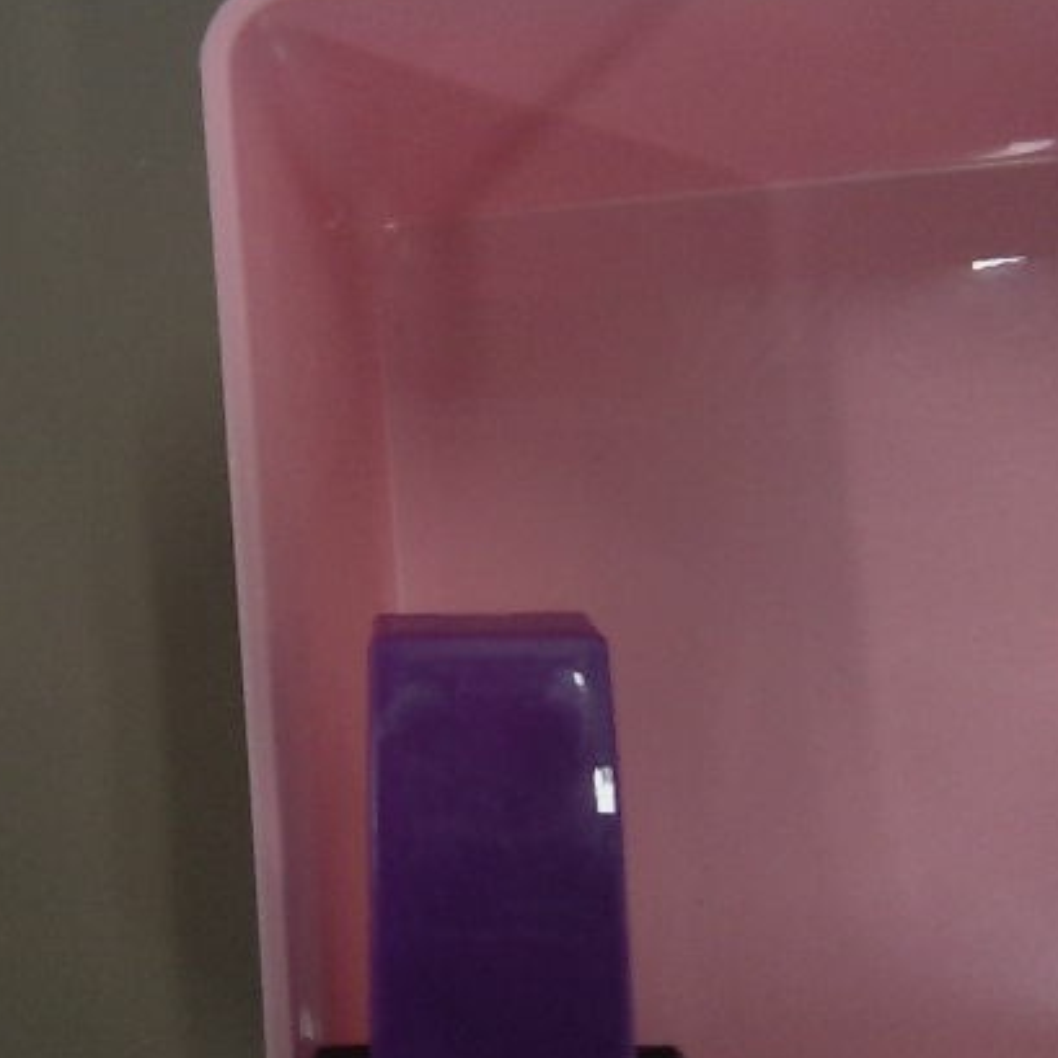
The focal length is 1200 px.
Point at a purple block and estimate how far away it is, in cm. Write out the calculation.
Location: (503, 984)
Edges: (374, 849), (622, 847)
Size in pixels = √((622 − 374)² + (849 − 847)²) = 248 px
Real size ≈ 2.9 cm
Depth = focal length × real size ÷ size in pixels = 1200 × 2.9 ÷ 248 = 14.0 cm
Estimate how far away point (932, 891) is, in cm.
25.1
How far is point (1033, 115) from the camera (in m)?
0.239
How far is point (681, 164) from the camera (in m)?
0.252
